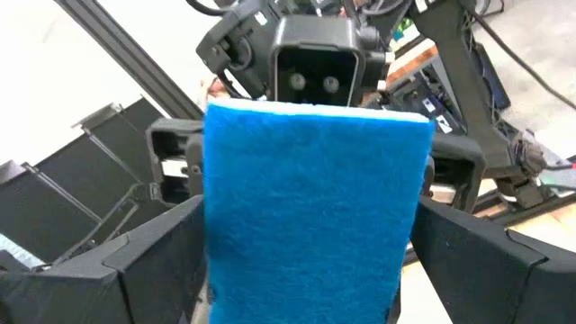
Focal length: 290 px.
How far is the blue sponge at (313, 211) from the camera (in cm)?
8.6
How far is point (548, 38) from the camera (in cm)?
216.9
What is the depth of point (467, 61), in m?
0.418
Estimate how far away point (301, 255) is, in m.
0.091
